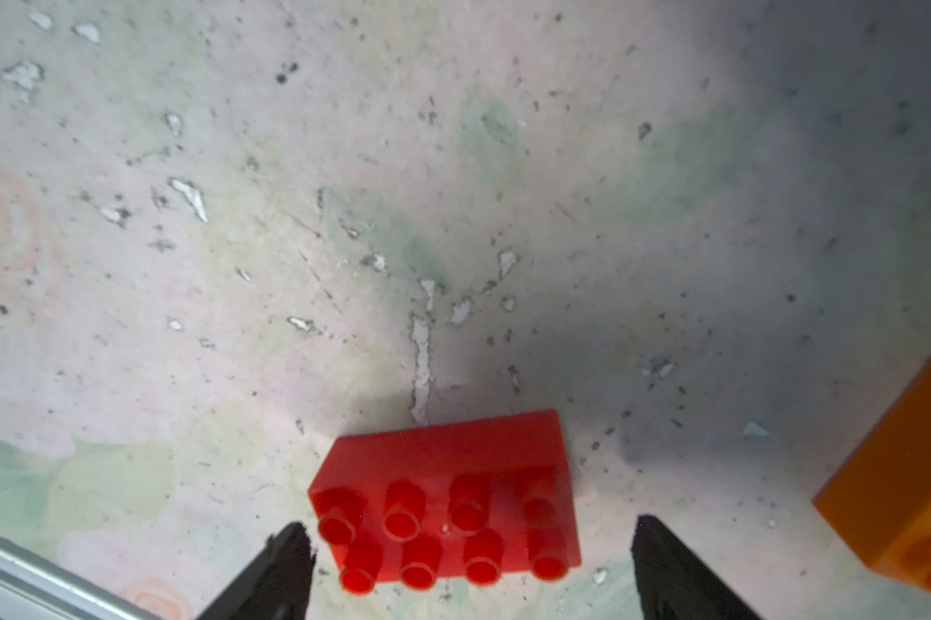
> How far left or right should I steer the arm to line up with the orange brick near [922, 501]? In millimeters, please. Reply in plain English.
101 mm to the right to line up with the orange brick near [922, 501].
